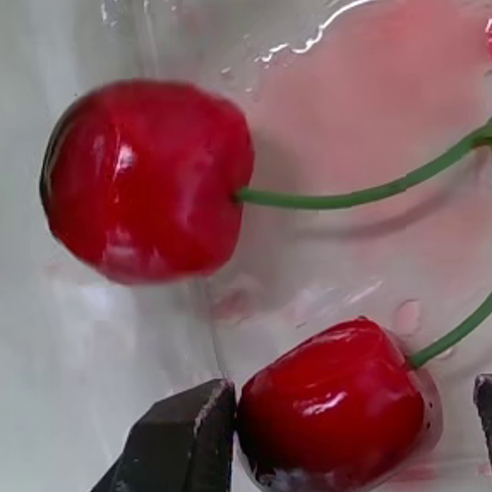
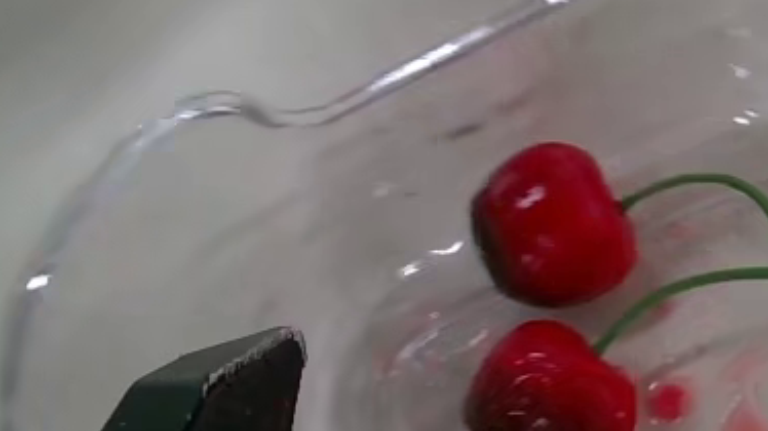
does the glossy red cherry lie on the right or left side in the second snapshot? Right.
